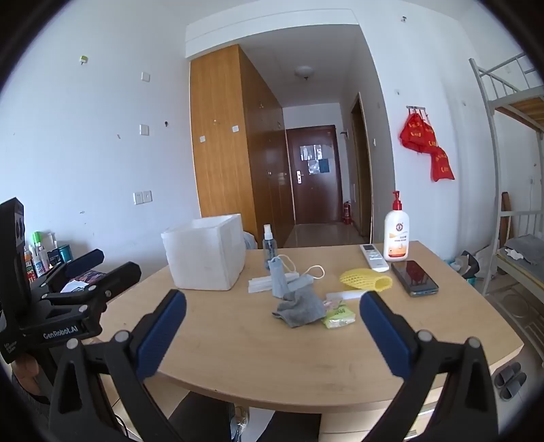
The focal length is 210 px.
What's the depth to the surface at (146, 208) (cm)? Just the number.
132.6
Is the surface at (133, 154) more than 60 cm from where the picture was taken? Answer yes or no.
yes
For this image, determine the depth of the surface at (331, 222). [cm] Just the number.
423.3
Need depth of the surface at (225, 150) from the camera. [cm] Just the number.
182.9
